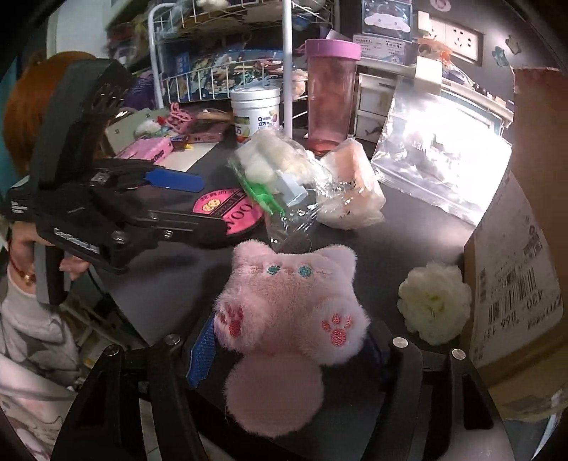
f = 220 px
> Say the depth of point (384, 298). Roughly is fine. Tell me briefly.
Point (384, 298) is at a depth of 142 mm.
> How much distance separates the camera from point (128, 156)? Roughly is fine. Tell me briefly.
Point (128, 156) lies at roughly 253 mm from the camera.
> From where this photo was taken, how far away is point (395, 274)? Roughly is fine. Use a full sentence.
The distance from the camera to point (395, 274) comes out to 155 mm.
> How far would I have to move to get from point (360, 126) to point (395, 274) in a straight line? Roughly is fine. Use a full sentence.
Measured in 3D, the distance from point (360, 126) to point (395, 274) is 297 mm.
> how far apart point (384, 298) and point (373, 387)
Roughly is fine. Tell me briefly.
The 3D distance between point (384, 298) and point (373, 387) comes to 65 mm.
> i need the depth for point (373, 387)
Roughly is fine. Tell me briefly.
Point (373, 387) appears at a camera distance of 100 mm.
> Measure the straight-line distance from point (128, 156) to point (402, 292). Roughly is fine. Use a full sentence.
The segment joining point (128, 156) and point (402, 292) has a length of 380 mm.
